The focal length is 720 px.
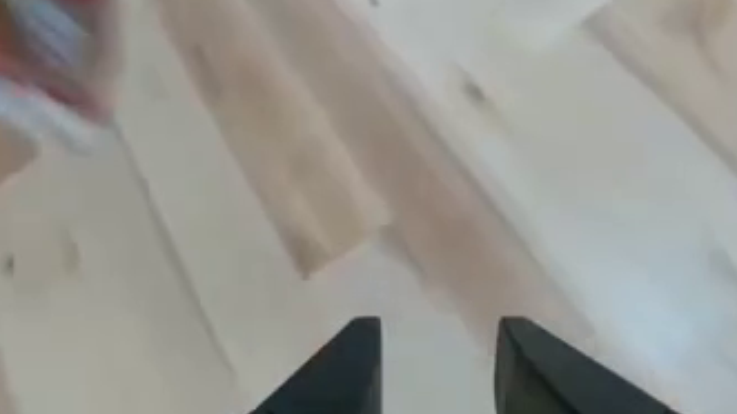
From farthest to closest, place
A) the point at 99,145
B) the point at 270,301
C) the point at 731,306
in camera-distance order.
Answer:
the point at 99,145, the point at 270,301, the point at 731,306

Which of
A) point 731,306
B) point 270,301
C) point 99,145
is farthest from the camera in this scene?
point 99,145

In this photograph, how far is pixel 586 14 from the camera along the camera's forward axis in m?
0.305

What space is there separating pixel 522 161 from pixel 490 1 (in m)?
0.083

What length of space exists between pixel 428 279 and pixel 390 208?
0.035 metres

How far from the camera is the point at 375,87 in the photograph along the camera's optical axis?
0.320m

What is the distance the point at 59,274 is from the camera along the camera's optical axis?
1.075ft

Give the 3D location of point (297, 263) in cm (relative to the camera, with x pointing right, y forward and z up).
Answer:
(-2.9, 29.5, -2.4)

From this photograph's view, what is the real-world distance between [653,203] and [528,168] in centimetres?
4.8

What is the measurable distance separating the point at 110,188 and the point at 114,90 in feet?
0.191

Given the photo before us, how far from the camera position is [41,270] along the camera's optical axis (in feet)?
1.089

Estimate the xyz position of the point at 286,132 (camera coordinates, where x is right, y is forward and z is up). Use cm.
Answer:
(-3.7, 32.4, 3.3)

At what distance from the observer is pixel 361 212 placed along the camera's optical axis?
0.971 feet

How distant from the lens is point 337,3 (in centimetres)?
34.8

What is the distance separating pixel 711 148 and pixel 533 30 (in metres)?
0.090

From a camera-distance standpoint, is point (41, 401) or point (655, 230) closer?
point (655, 230)

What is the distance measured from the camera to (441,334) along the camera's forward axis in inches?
10.38

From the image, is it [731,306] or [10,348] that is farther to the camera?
[10,348]

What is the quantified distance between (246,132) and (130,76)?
0.082 m

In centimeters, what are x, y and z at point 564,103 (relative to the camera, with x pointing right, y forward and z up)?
(7.9, 29.0, 4.1)

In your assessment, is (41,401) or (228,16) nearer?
(41,401)

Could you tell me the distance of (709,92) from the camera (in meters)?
0.274

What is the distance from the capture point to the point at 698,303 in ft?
0.797
